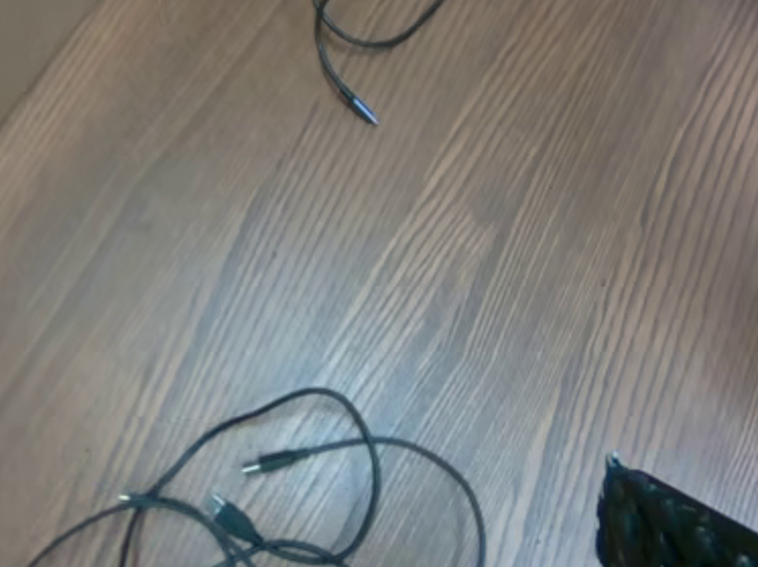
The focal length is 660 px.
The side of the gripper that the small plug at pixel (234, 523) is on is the left.
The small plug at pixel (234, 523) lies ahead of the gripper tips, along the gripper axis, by 0.277 m.
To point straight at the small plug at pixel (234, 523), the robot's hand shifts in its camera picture down.
